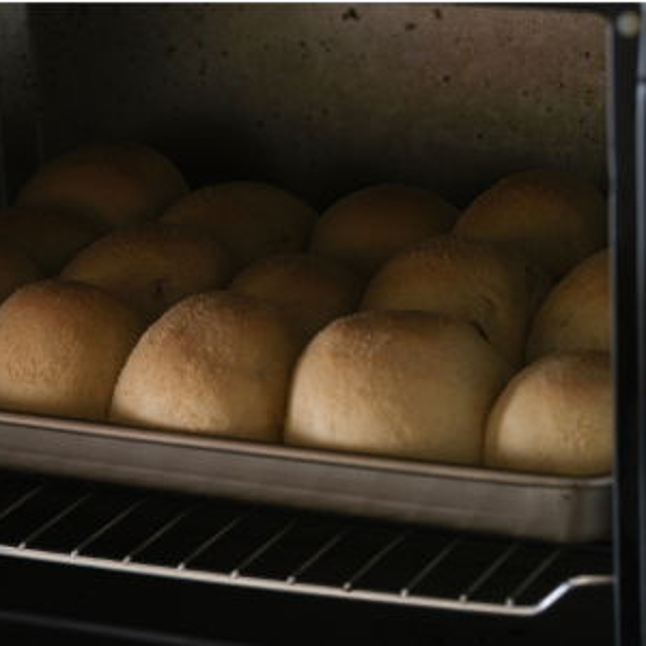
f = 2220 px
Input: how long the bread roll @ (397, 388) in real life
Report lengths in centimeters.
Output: 7.9 cm
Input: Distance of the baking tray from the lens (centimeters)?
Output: 80.8 cm
